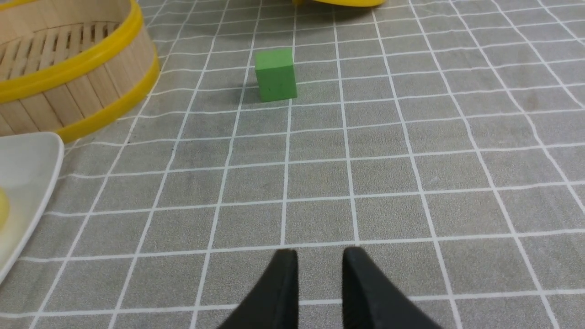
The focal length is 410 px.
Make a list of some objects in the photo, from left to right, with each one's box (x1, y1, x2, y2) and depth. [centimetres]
wooden basket: [0, 0, 159, 143]; 35.9 cm
white plate: [0, 132, 64, 283]; 34.5 cm
yellow object: [0, 188, 10, 230]; 30.1 cm
yellow plastic object: [0, 0, 160, 143]; 35.3 cm
green cube: [255, 48, 297, 102]; 39.1 cm

